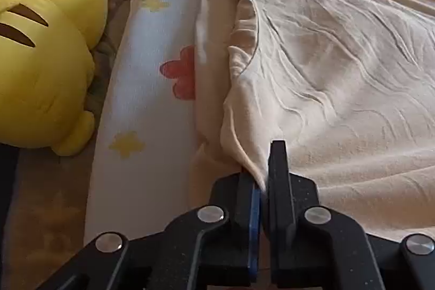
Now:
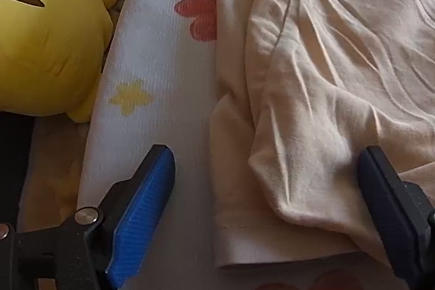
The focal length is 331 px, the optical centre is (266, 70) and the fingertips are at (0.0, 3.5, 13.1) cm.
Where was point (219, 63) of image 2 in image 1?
[197, 119]
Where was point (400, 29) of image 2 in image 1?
[342, 89]
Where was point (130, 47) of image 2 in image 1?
[124, 102]
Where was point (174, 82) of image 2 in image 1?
[162, 134]
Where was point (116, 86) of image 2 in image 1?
[114, 135]
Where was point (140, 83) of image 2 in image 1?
[133, 133]
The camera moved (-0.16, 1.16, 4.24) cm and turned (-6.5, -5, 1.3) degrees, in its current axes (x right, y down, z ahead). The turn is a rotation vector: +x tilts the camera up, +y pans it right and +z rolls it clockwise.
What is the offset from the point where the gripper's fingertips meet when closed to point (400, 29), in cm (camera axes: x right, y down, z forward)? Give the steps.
Same point in image 1: (342, 89)
Lens distortion: too large to triangulate
Depth by eye: about 15.7 cm
Right of the camera: about 6.8 cm
Down from the camera: about -2.1 cm
Offset = (right, down, depth) - fingertips = (6.8, -2.1, 15.7) - (0.0, 3.5, 13.1) = (6.8, -5.6, 2.6) cm
Would closing now pinch that exact spot? no
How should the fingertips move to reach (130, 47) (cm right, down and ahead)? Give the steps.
Same point in image 1: (124, 102)
Lens distortion: too large to triangulate
Depth by eye: about 16.3 cm
Right of the camera: about -7.1 cm
Down from the camera: about -1.2 cm
Offset = (right, down, depth) - fingertips = (-7.1, -1.2, 16.3) - (0.0, 3.5, 13.1) = (-7.1, -4.7, 3.2) cm
Would closing now pinch that exact spot? no
